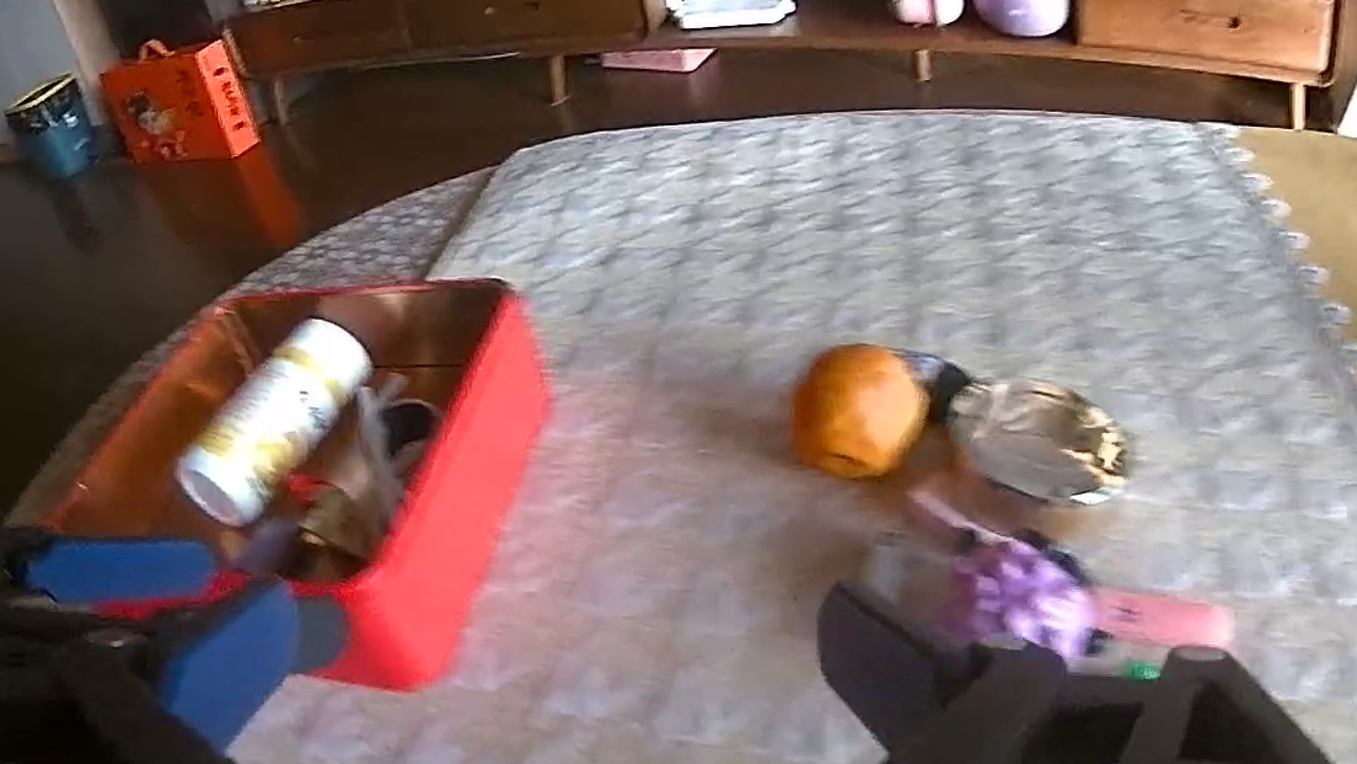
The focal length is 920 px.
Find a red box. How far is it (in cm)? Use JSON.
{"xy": [181, 106], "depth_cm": 225.7}
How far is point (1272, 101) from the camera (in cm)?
135.4
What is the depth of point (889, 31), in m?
1.594
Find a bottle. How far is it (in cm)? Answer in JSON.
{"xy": [289, 400], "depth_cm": 42.7}
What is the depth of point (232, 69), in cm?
221.4
